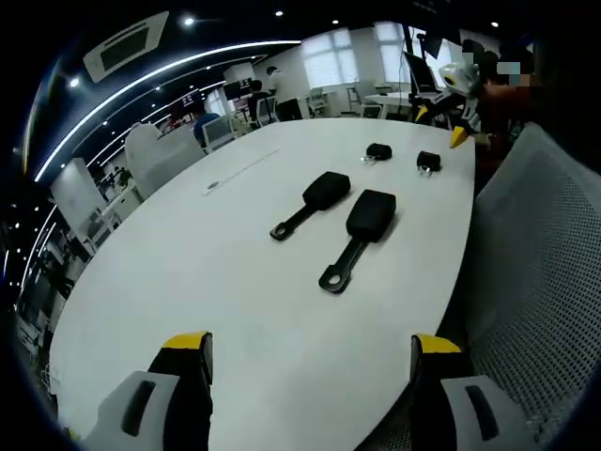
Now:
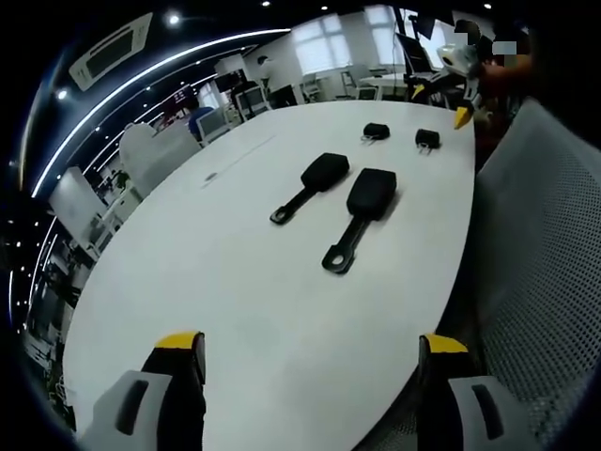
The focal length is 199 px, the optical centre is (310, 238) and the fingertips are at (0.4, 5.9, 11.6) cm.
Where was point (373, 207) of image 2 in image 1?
[372, 229]
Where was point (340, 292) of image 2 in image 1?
[336, 311]
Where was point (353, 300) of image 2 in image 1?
[348, 319]
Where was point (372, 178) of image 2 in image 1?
[372, 201]
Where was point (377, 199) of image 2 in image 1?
[376, 221]
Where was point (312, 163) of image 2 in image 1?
[314, 182]
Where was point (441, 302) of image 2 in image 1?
[436, 318]
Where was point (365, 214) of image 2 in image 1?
[364, 236]
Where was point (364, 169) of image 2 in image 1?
[365, 190]
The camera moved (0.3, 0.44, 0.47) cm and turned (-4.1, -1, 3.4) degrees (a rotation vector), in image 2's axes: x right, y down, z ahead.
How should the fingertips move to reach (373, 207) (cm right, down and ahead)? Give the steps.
Match in image 1: (372, 229)
Lens distortion: small
Without the rotation = (372, 229) rotated by (4.1, 1, -3.4) degrees = (375, 211)
Disparity in y = 211 - 207 = 4 px, too small to triangulate
Depth ≈ 22.0 cm
Right of the camera ≈ 7.3 cm
Down from the camera ≈ -3.6 cm
From the fingertips = (right, down, depth) - fingertips = (7.3, -3.6, 22.0) - (0.4, 5.9, 11.6) = (6.9, -9.5, 10.4) cm
Is that point where the fingertips would close? no
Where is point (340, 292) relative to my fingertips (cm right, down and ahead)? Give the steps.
Match in image 1: (336, 311)
Lens distortion: small
Without the rotation = (336, 311) rotated by (4.1, 1, -3.4) degrees = (343, 294)
Disparity in x = 343 - 340 = 3 px, too small to triangulate
Depth ≈ 18.6 cm
Right of the camera ≈ 2.9 cm
Down from the camera ≈ 5.2 cm
From the fingertips = (right, down, depth) - fingertips = (2.9, 5.2, 18.6) - (0.4, 5.9, 11.6) = (2.5, -0.7, 7.0) cm
Is that point where the fingertips would close? no
